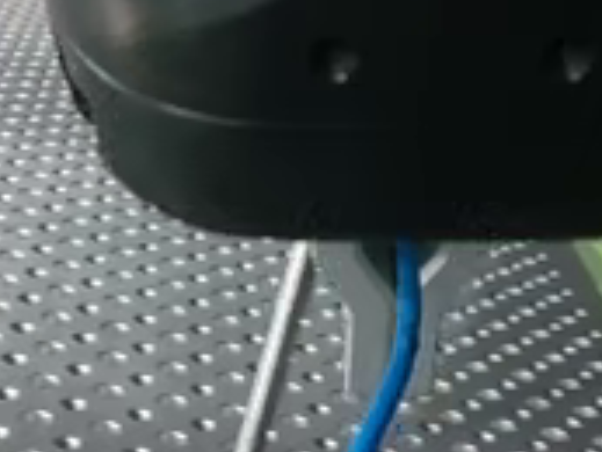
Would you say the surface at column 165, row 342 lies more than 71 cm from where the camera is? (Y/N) N
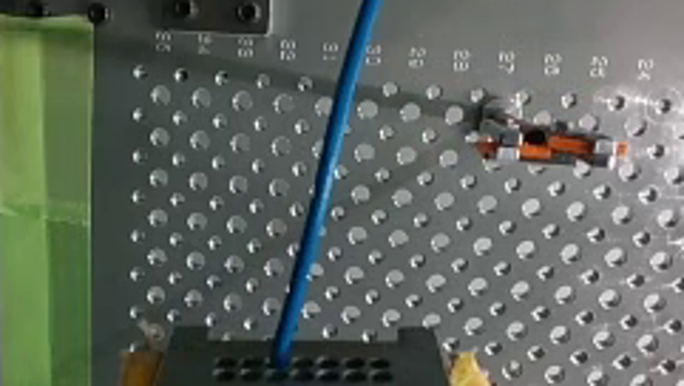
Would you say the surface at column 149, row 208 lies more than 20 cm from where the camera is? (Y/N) Y
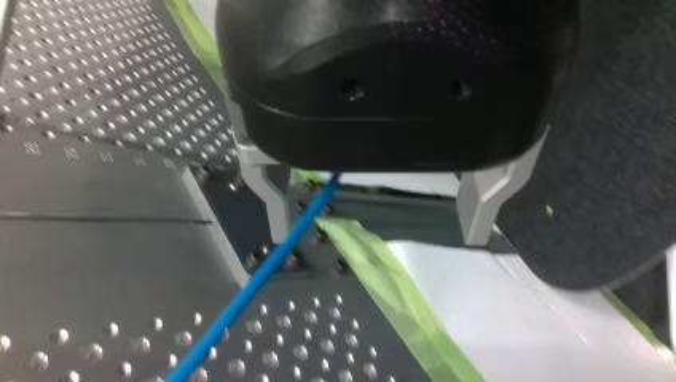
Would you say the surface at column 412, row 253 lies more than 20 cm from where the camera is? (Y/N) Y
